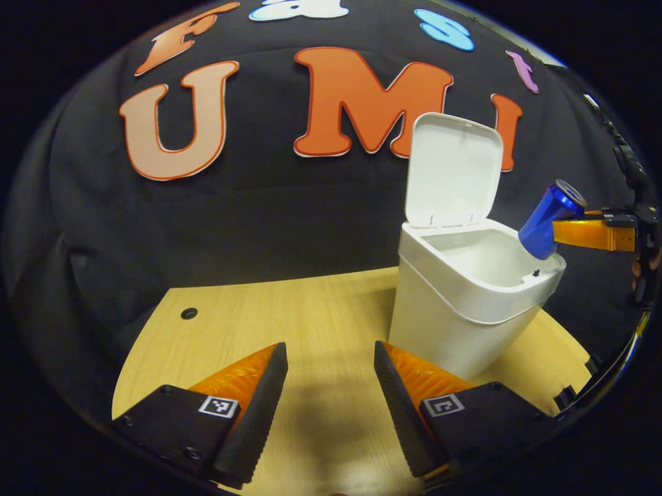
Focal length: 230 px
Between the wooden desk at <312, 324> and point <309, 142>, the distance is 45.6 centimeters.
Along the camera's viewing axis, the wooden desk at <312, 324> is 48.7 centimeters out.
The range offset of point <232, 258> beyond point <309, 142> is 13.2 centimeters.
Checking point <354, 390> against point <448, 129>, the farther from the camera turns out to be point <354, 390>.
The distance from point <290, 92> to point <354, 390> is 65.7 centimeters.
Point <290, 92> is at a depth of 32.5 centimeters.
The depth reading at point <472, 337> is 18.8 centimeters.
